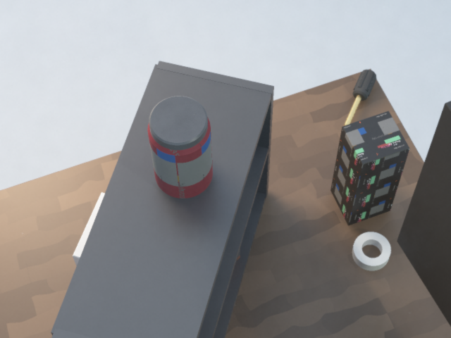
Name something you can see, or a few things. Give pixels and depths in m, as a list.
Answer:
- jar (180, 146): 1.044 m

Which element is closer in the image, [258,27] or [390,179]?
[390,179]

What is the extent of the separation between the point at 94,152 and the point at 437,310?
3.945 ft

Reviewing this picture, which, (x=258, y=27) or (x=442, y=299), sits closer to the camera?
(x=442, y=299)

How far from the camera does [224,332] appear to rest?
53.75 inches

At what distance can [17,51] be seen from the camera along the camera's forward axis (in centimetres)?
252.8

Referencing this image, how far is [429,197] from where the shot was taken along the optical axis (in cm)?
115.6

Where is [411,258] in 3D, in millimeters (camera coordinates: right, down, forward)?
(264, 128, 1300)

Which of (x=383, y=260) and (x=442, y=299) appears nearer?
(x=442, y=299)

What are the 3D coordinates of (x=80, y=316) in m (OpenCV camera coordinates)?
(-0.170, 0.174, 1.078)

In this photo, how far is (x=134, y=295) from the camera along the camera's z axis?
109.0cm

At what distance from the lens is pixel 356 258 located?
4.657ft

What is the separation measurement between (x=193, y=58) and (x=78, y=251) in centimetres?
119.6

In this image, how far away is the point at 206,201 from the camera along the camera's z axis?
1.15 m

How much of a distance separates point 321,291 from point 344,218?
0.428 ft

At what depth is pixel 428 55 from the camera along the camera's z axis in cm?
250.2

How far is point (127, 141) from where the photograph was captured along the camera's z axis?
1197 mm

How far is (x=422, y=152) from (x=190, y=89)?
124.4cm
